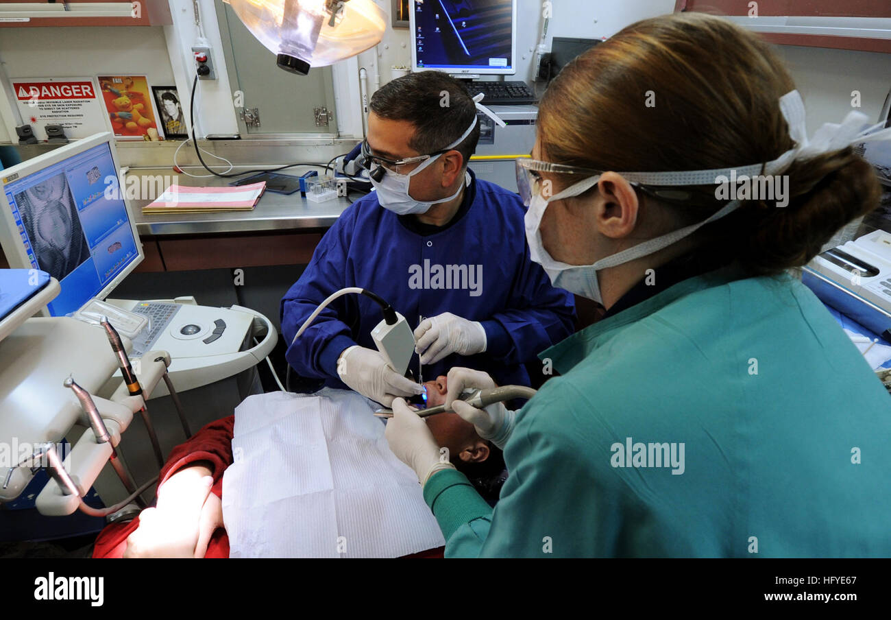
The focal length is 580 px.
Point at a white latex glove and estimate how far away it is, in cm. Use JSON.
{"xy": [415, 442], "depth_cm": 71.1}
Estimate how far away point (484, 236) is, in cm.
92.8
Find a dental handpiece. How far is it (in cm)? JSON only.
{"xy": [475, 400], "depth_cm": 71.0}
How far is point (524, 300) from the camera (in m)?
0.965
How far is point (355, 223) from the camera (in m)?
0.939
